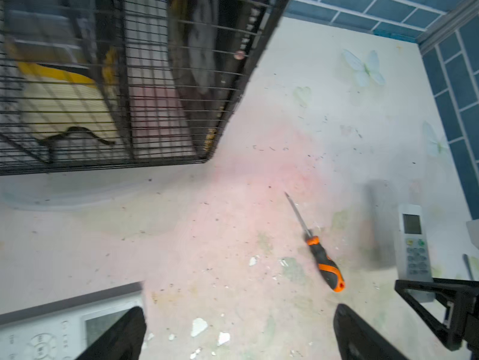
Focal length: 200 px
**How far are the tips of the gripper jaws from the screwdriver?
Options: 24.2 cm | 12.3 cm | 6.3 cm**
24.2 cm

